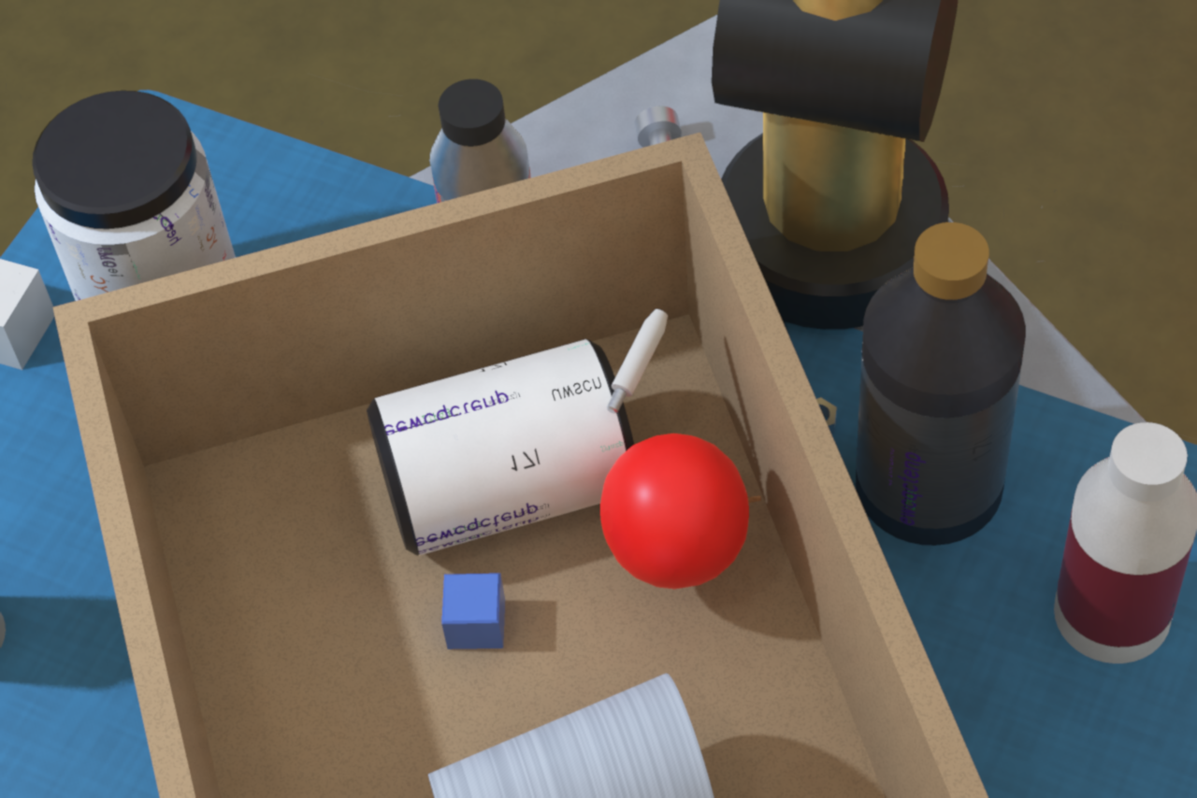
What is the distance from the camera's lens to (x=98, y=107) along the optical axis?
112.8cm

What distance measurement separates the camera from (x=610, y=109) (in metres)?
1.29

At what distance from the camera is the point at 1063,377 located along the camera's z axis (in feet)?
3.86

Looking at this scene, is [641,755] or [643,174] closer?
[641,755]

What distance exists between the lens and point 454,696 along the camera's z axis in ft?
3.59

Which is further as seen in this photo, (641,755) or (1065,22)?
(1065,22)

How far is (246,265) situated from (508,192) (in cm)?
12.1

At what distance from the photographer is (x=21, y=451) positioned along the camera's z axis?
3.896 ft

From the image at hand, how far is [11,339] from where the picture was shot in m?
1.20

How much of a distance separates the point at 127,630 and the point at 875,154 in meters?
0.40

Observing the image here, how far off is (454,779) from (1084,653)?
0.956 ft

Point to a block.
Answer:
(473, 611)

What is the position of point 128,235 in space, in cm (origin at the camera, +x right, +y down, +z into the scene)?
(-21.1, -7.3, 110.8)

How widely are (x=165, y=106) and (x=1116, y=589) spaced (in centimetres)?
47.6

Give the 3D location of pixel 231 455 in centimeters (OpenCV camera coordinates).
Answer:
(-17.5, 2.7, 117.5)

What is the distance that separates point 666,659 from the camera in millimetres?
1100

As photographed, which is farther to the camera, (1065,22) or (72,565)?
(1065,22)

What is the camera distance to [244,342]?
3.681 feet
